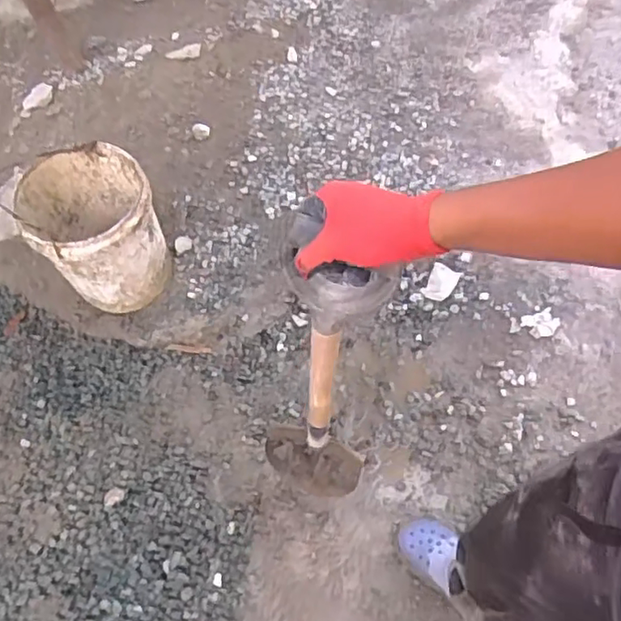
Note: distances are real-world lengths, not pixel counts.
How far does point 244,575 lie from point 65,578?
0.38 metres

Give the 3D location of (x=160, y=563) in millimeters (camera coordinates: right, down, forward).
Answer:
(-329, 557, 1342)

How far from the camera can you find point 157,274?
1.59m

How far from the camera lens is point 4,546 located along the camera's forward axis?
1.32 meters

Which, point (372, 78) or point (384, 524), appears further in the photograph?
point (372, 78)

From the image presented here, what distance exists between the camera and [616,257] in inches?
17.80

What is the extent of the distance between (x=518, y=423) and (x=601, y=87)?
3.761 feet

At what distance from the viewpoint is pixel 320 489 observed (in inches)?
56.95

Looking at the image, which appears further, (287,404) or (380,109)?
(380,109)

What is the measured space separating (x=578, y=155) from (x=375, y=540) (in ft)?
4.08

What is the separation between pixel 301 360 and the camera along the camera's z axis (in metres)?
1.66

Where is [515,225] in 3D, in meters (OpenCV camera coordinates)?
(0.161, -0.067, 0.472)

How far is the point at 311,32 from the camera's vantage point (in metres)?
2.04

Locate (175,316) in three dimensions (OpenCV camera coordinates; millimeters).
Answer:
(-366, 17, 1641)

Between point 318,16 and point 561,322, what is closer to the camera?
point 561,322

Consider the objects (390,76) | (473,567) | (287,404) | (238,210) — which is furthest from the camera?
(390,76)

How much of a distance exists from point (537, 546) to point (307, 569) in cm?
81.3

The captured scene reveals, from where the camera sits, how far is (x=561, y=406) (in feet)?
4.79

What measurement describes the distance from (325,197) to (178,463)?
1098mm

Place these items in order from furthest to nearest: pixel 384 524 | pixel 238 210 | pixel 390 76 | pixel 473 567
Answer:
pixel 390 76 → pixel 238 210 → pixel 384 524 → pixel 473 567

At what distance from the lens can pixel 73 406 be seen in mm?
1487

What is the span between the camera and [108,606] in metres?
1.27

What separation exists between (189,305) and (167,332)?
0.09 metres
